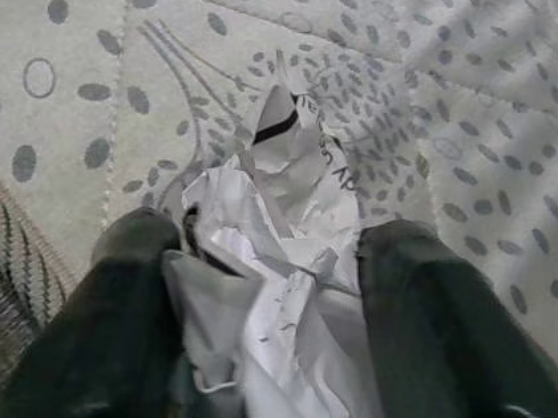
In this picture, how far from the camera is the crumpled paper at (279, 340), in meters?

0.080

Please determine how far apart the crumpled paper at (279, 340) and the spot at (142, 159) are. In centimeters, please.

6.7

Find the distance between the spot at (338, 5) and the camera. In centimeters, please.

19.1

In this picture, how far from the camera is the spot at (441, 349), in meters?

0.067

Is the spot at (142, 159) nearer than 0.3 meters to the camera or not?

Yep

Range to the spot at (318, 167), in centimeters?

12.5

